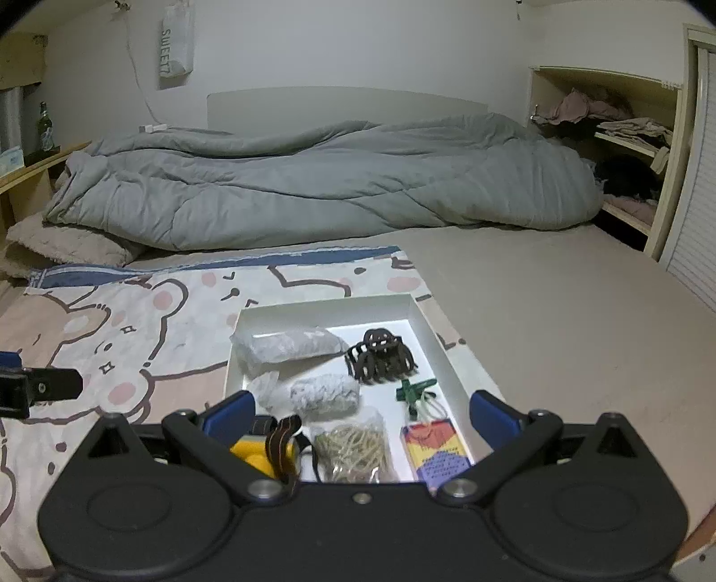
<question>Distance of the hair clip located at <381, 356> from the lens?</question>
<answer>Its depth is about 16.6 in.</answer>
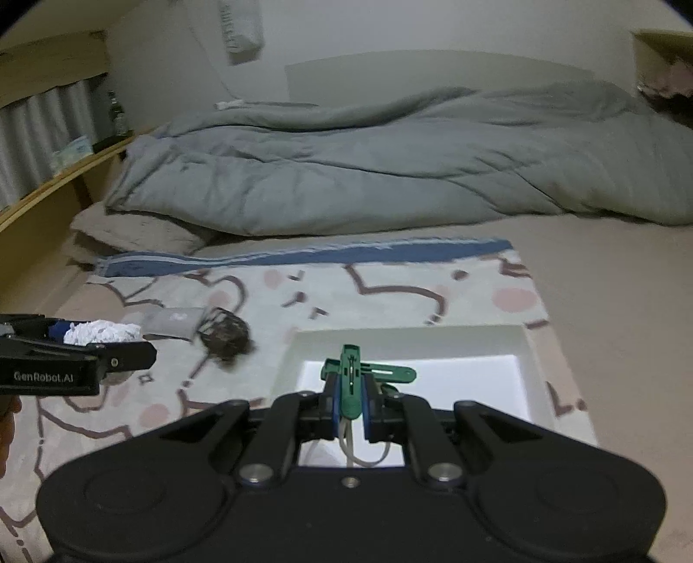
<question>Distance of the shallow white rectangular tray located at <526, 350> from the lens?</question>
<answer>Its depth is about 12.0 in.</answer>
